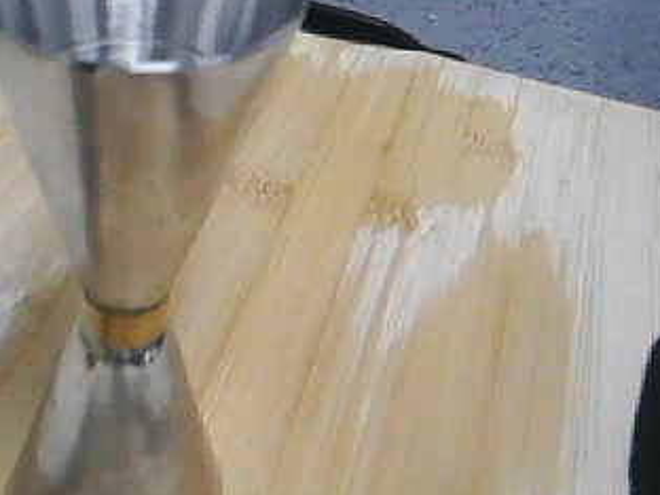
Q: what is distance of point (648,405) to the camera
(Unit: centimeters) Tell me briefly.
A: Point (648,405) lies at roughly 11.9 cm from the camera.
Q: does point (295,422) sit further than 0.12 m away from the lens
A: yes
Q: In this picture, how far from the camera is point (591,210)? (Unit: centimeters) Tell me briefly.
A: Point (591,210) sits 30.3 cm from the camera.
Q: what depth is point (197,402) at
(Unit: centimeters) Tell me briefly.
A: The camera sees point (197,402) at a depth of 23.2 cm.
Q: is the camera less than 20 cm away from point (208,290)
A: no
